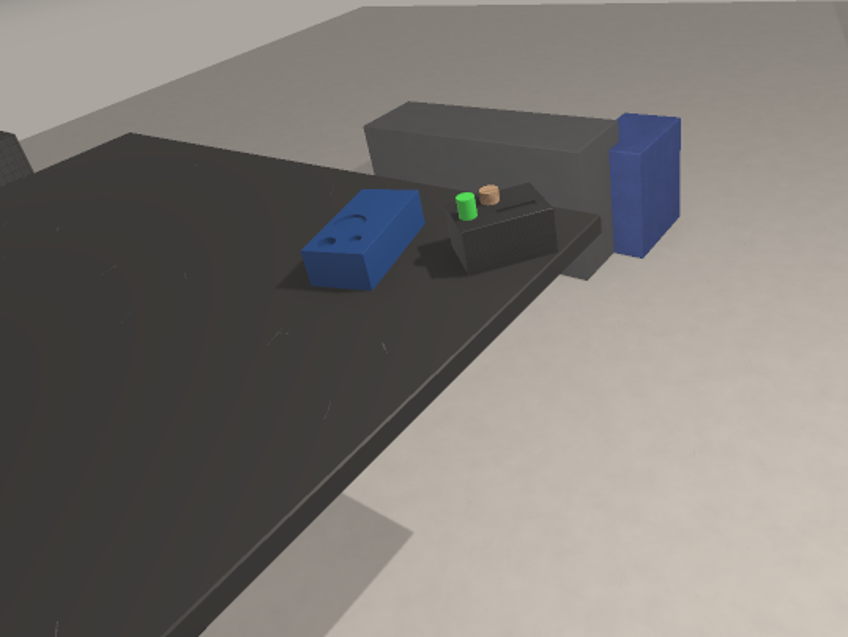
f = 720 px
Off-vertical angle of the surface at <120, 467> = 90°
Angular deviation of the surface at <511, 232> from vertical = 0°
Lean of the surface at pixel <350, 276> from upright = 0°
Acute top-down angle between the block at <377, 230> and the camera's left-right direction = 67°
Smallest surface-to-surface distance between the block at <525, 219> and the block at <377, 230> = 6 centimetres
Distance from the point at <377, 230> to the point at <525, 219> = 19 centimetres
